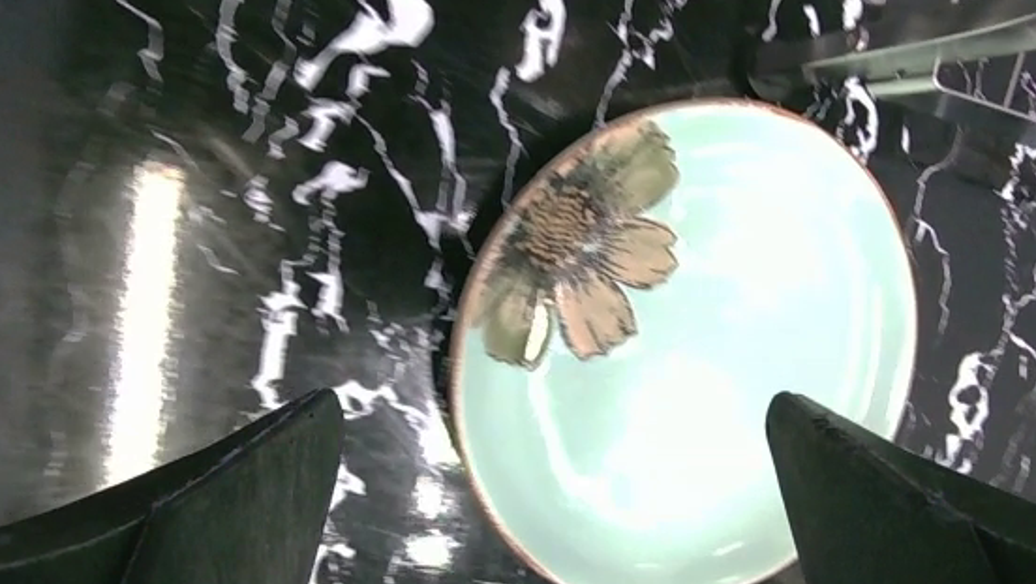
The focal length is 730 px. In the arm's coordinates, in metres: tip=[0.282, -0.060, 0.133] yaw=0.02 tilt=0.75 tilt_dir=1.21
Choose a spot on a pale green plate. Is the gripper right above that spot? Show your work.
Pale green plate: pixel (702, 261)
Spot straight below the gripper: (461, 315)
Error right in the picture ≈ 0.098 m
Error up in the picture ≈ 0.014 m
Picture right, in the arm's axes = (cos(yaw), sin(yaw)) = (cos(0.02), sin(0.02)) = (1.000, 0.020)
Picture up, in the arm's axes = (-sin(yaw), cos(yaw)) = (-0.020, 1.000)
Move = error right · picture right + error up · picture up = 0.098 · (1.000, 0.020) + 0.014 · (-0.020, 1.000) = (0.098, 0.016) m
Goal = tip + move = (0.282, -0.060) + (0.098, 0.016) = (0.380, -0.044) m
Length of the move = √(0.098² + 0.016²) = 0.099 m
Lined up (within 0.02 m)? 0.099 ≥ 0.02, so no
